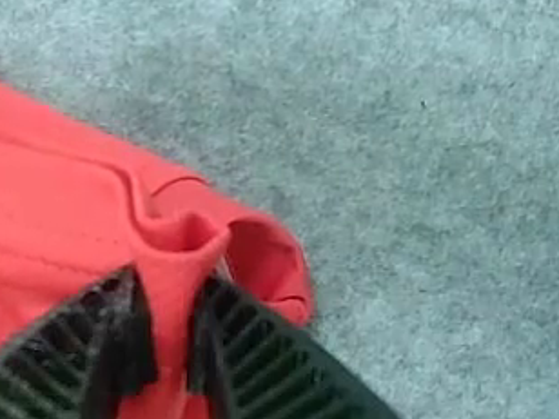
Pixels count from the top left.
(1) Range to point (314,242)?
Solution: Approx. 23.3 cm.
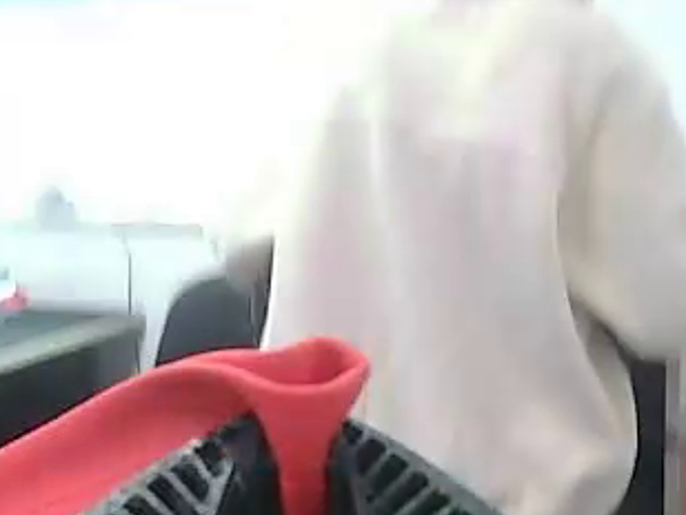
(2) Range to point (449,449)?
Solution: Approx. 73.0 cm.
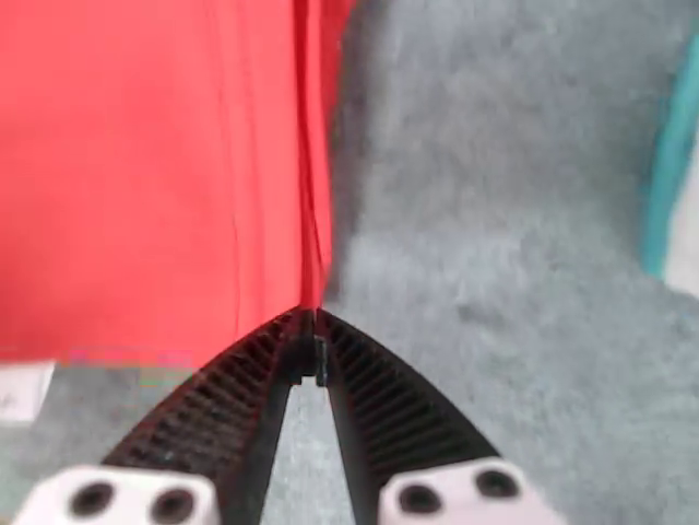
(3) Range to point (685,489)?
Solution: Approx. 20.8 cm.
